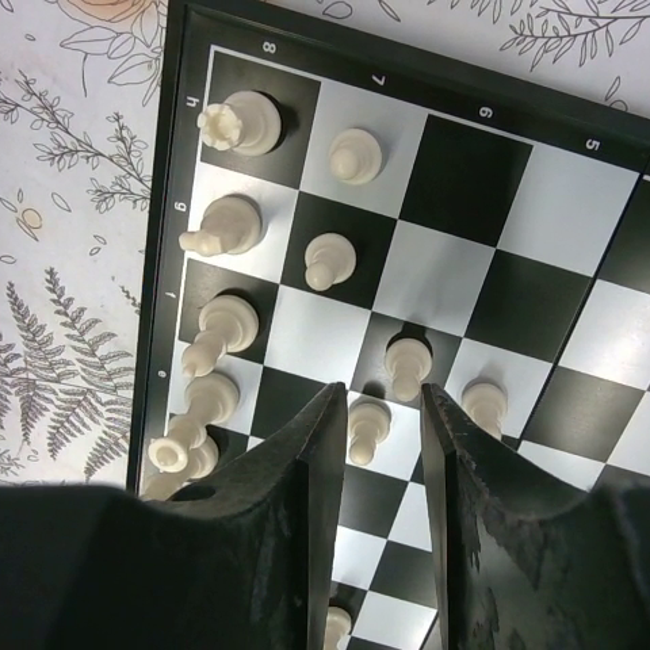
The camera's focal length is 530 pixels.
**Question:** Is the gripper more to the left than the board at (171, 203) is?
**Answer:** no

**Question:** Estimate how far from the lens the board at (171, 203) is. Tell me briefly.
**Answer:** Around 6.6 inches.

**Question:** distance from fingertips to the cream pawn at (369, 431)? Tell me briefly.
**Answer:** Estimated at 1.5 inches.

